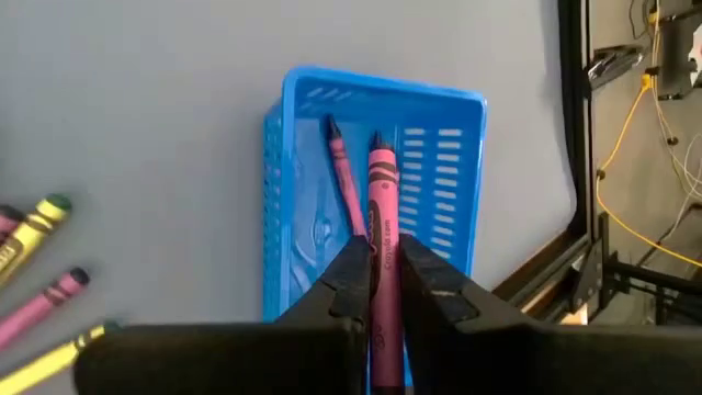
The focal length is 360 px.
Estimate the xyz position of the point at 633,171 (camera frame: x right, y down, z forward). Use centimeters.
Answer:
(196.5, -16.3, 245.1)

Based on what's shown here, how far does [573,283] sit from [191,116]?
38.3cm

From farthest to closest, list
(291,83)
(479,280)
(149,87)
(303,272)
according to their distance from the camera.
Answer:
1. (479,280)
2. (303,272)
3. (149,87)
4. (291,83)

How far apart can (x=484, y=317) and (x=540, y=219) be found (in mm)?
310

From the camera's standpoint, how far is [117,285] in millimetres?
156

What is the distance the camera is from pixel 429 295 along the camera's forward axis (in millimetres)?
72

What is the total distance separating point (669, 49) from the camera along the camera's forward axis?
236.0 centimetres

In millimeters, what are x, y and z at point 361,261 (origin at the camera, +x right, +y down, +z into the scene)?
(3, 16, 84)

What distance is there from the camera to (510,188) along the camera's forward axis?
0.981 feet

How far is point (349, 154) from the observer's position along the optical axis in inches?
8.15

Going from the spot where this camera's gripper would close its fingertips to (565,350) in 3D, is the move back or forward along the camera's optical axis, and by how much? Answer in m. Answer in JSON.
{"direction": "back", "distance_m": 0.073}

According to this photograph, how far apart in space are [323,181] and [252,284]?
2.66 inches

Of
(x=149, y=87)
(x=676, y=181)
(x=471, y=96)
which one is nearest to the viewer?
(x=149, y=87)

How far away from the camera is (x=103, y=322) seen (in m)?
0.155

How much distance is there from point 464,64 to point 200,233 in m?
0.203

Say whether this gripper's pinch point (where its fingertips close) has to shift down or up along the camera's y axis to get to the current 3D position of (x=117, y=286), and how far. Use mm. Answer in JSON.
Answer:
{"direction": "down", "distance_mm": 22}

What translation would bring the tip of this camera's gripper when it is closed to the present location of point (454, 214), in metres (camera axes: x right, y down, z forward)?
(0.048, -0.008, 0.092)

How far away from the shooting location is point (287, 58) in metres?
0.181

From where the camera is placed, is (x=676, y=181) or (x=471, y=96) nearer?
(x=471, y=96)

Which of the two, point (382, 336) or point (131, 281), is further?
point (131, 281)

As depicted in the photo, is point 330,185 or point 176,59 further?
point 330,185

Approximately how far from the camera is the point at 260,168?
18.3cm

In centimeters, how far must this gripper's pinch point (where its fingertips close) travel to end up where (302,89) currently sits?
7.4

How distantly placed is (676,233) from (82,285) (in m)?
4.239

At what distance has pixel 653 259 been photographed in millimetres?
2881

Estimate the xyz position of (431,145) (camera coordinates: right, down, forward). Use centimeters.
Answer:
(4.7, -2.9, 20.8)

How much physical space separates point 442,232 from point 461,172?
0.037 metres
